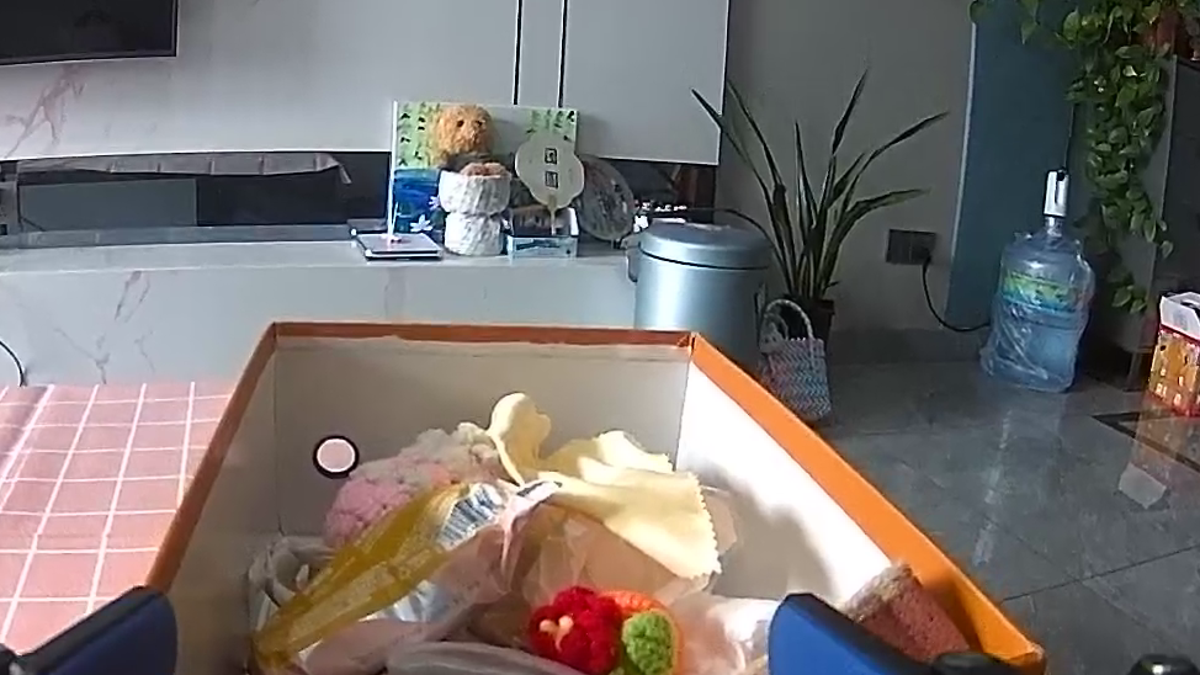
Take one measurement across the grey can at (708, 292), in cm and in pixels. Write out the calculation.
Physical size ≈ 23.2 cm
Edges: (636, 282), (763, 300)
Size in pixels = sqrt((763 - 636)^2 + (300 - 282)^2) = 128 px
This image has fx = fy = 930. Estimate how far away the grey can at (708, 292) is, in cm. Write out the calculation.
Distance from the camera = focal length * physical size / size in pixels = 930 * 23.2 / 128 = 168.6 cm
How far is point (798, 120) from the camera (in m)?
2.017
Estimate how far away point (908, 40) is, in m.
2.014
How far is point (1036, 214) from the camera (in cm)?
222.0
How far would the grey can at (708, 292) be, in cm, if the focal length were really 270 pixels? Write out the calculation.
Distance from the camera = focal length * physical size / size in pixels = 270 * 23.2 / 128 = 48.9 cm
